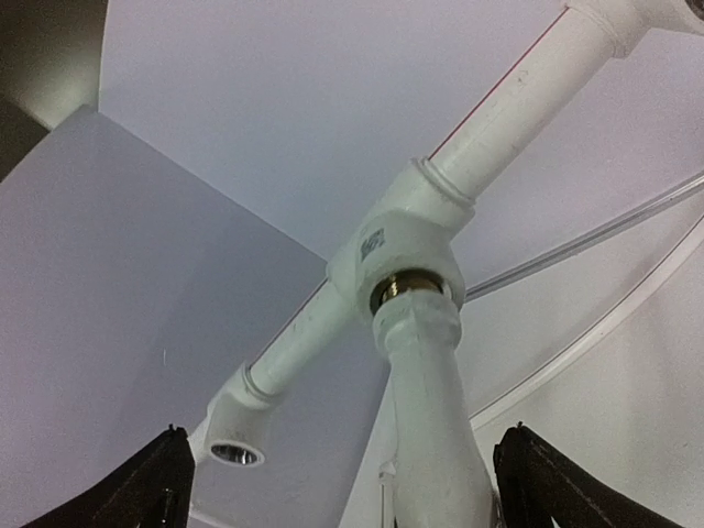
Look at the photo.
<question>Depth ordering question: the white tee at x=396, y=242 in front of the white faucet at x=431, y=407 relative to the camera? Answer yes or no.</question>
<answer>no</answer>
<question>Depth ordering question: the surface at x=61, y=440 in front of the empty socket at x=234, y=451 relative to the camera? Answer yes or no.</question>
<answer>no</answer>
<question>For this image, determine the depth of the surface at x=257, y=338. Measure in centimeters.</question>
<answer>Its depth is about 76.9 centimeters.</answer>
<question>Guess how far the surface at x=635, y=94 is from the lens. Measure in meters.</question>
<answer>The camera is 0.360 meters from the surface at x=635, y=94.</answer>
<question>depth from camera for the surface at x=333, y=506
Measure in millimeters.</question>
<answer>It's 697 millimeters away.</answer>
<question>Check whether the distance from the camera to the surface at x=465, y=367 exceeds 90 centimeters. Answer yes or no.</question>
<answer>no</answer>
